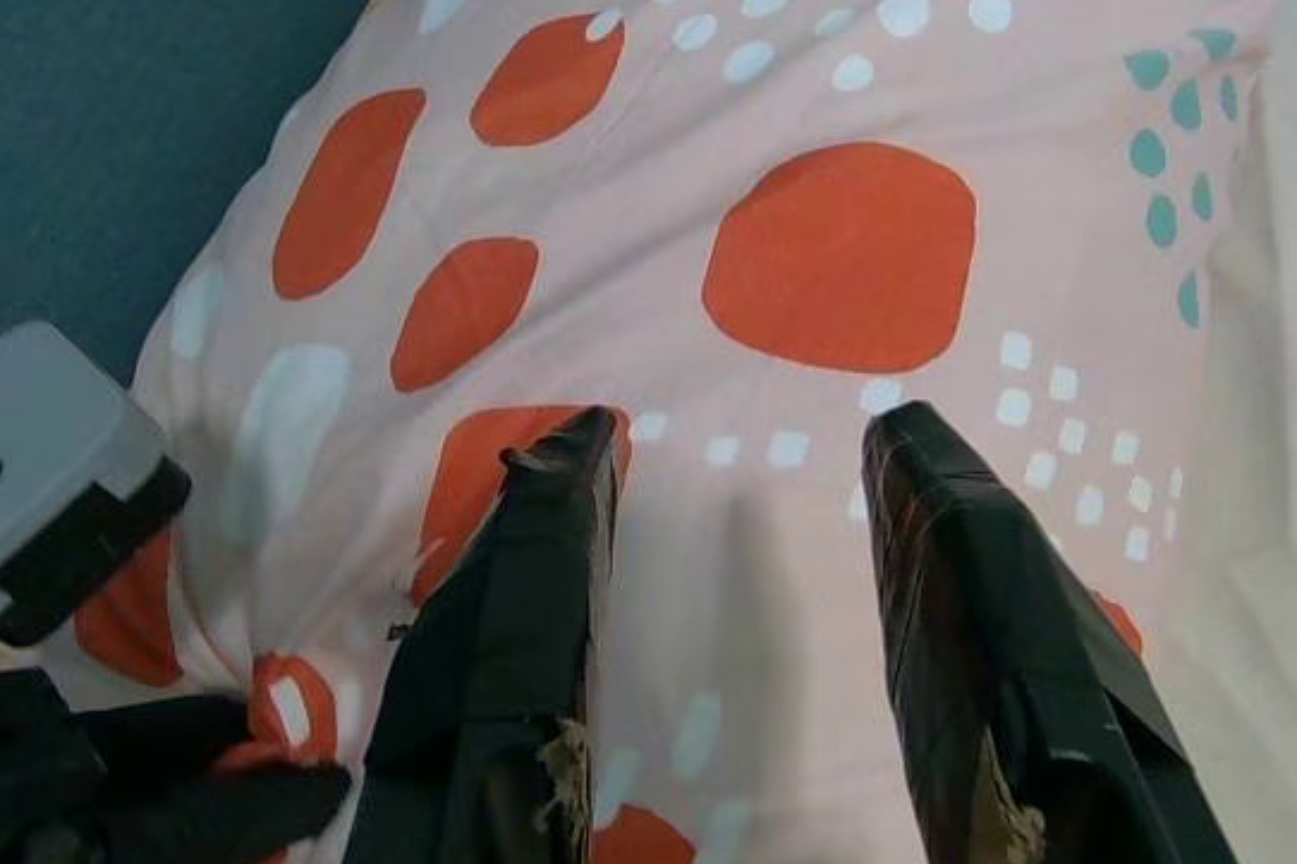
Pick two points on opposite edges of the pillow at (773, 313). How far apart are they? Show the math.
True size ≈ 26.4 cm
Edges: (225, 222), (1197, 385)
Size in pixels = √((1197 − 225)² + (385 − 222)²) = 986 px
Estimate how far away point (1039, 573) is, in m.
0.076
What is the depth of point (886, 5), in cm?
22.6
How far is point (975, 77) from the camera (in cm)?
22.4
